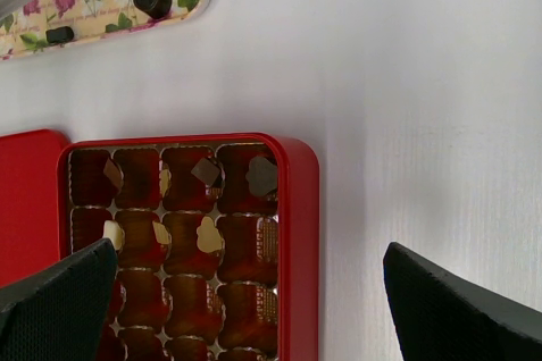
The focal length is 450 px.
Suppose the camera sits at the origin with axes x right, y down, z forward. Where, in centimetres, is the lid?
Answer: (-25.6, -1.9, 44.6)
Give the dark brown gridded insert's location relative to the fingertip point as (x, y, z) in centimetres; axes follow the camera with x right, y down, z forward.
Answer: (-4.2, 7.8, 15.0)
